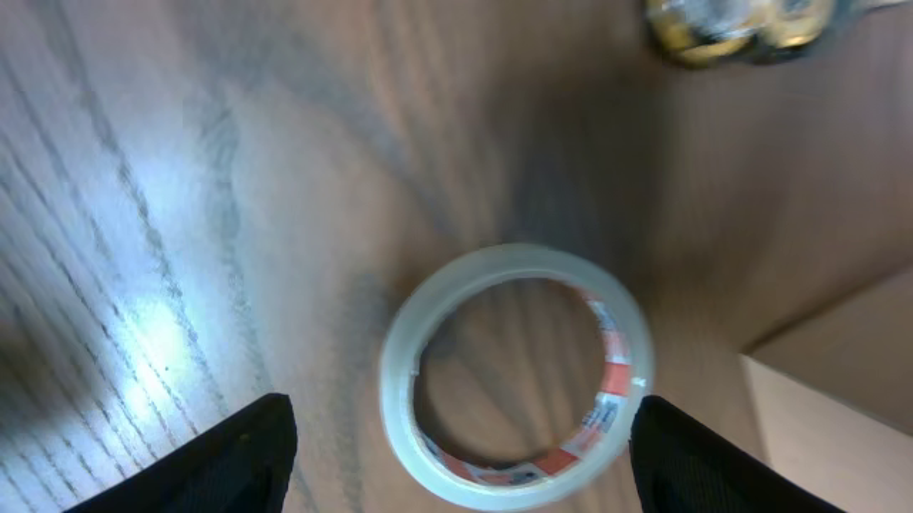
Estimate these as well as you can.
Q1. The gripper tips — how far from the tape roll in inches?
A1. approximately 3.8 in

